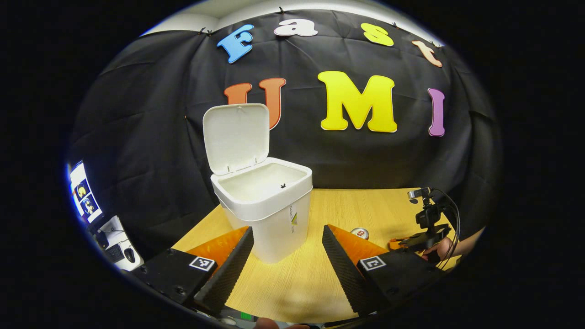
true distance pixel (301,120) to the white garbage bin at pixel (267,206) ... 46.2 cm
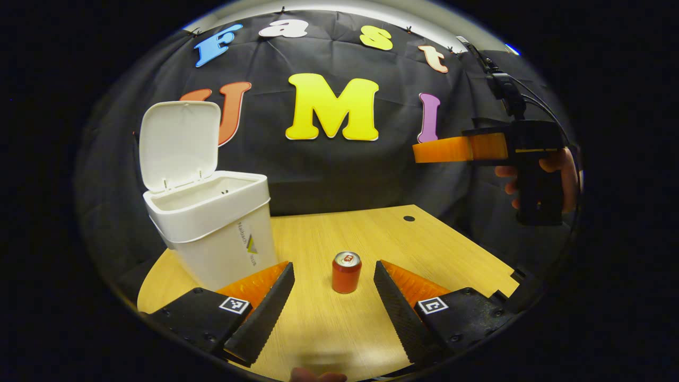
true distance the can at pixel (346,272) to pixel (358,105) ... 60.5 cm
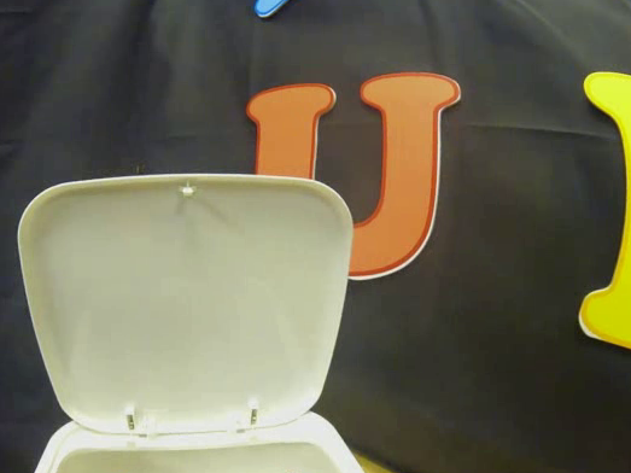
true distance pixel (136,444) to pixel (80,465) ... 4.9 cm
